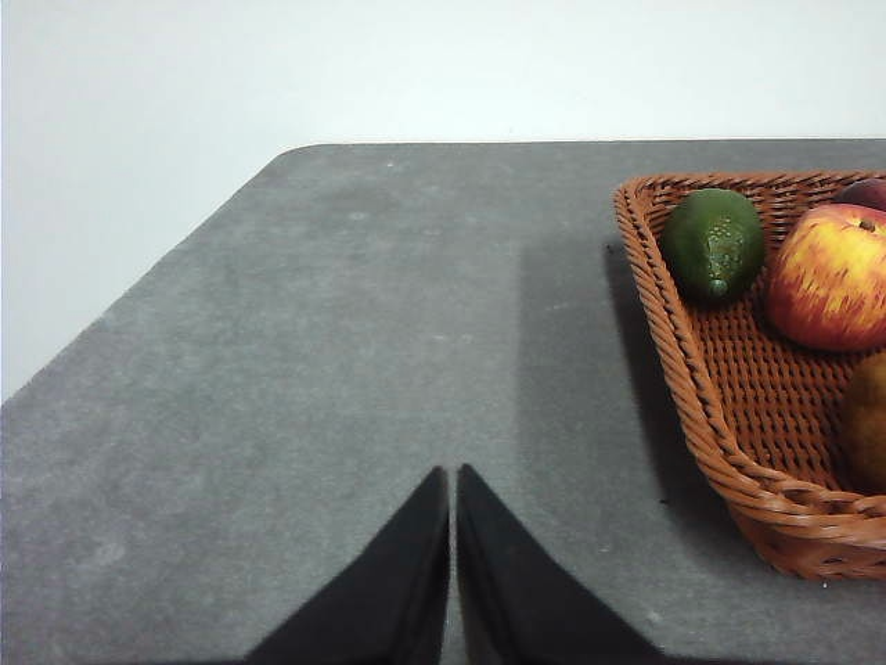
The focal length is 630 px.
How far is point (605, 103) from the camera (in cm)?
67.6
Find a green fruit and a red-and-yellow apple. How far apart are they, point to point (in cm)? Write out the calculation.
Green fruit: pixel (713, 244), depth ≈ 34.8 cm
Red-and-yellow apple: pixel (831, 275), depth ≈ 29.7 cm
Offset in the image plane ≈ 4.0 cm
Depth offset = 34.8 − 29.7 = 5.1 cm
Straight-line distance = √(offset in the image plane² + depth offset²) = √(4.0² + 5.1²) = 6.5 cm
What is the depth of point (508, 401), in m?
0.32
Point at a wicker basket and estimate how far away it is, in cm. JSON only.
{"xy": [691, 376], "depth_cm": 24.3}
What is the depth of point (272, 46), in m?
0.67
